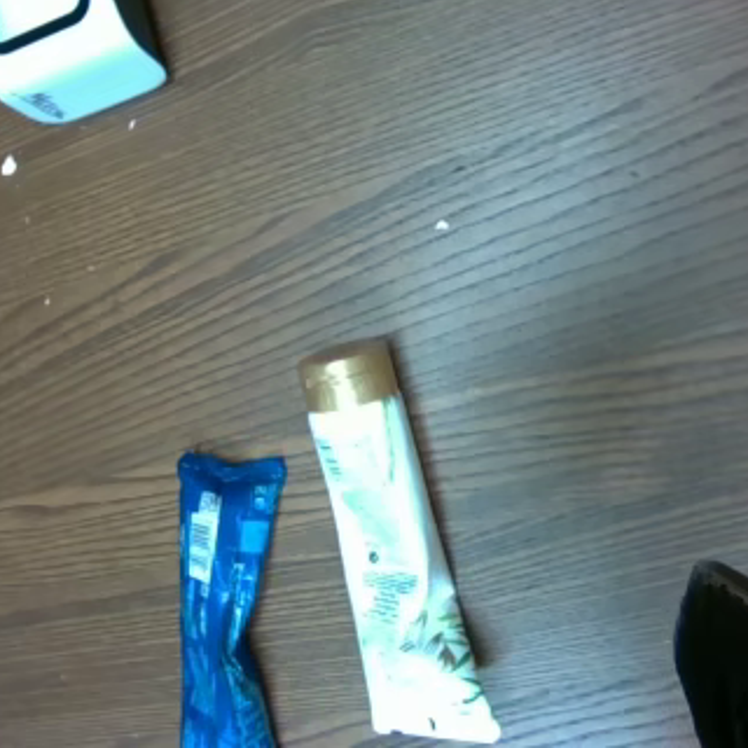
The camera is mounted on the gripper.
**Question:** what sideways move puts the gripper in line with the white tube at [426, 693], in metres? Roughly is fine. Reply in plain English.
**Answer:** The arm's lateral step to align the jaws with the white tube is 0.05 m right.

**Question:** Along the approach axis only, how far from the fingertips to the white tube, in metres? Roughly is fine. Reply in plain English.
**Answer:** The approach depth from the fingertips to the white tube is about 0.20 m.

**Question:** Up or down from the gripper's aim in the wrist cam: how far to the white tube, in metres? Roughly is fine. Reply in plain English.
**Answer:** Measured in the wrist cam image, the white tube's vertical distance from the end effector's aim line is 0.26 m down.

